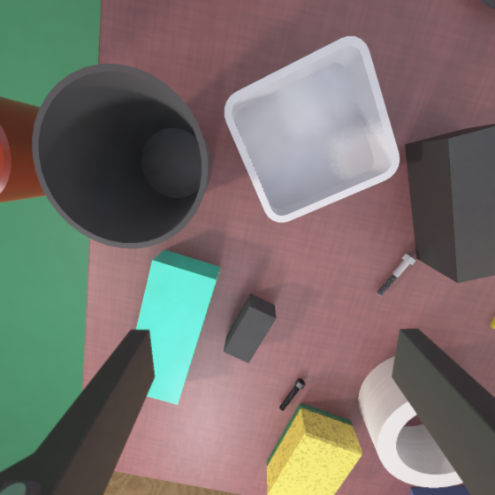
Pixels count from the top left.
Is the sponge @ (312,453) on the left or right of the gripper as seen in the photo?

Right

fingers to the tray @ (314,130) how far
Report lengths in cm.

17.2 cm

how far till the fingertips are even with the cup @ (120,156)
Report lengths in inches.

4.4 in

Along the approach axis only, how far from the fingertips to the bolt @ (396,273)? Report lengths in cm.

13.0 cm

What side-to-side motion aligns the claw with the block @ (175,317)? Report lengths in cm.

Left: 7.1 cm

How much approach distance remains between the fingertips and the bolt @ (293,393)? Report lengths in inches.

5.2 in

